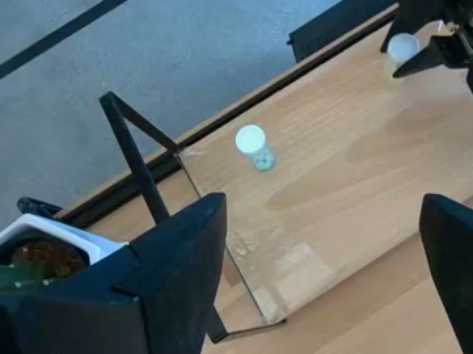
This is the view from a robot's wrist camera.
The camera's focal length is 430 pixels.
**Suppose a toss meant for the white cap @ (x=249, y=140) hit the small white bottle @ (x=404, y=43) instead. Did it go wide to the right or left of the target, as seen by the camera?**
right

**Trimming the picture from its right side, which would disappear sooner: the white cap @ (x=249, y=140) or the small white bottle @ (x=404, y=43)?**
the small white bottle

